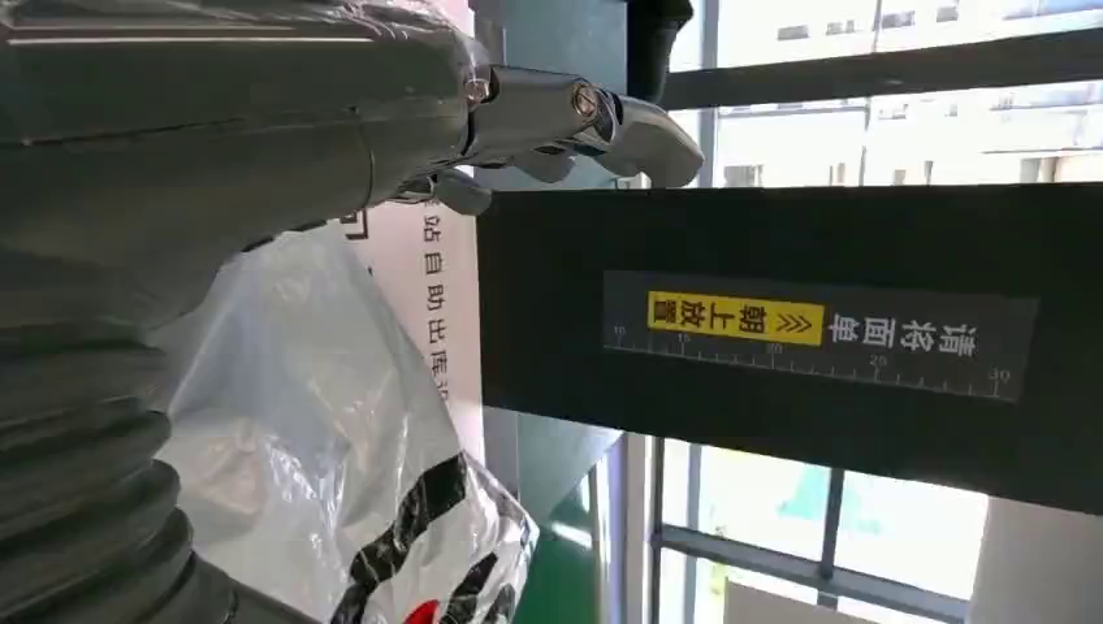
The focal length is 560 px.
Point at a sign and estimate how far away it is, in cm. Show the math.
Position in the image: (890, 337)
Endpoints: (810, 375), (822, 285)
Apparent size = √((822 - 810)² + (375 - 285)²) = 91 px
Real size ≈ 4.5 cm
Depth = focal length × real size / apparent size = 560 × 4.5 / 91 = 27.7 cm
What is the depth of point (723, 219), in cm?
28.3
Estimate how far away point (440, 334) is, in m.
0.329
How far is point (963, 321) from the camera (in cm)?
24.2
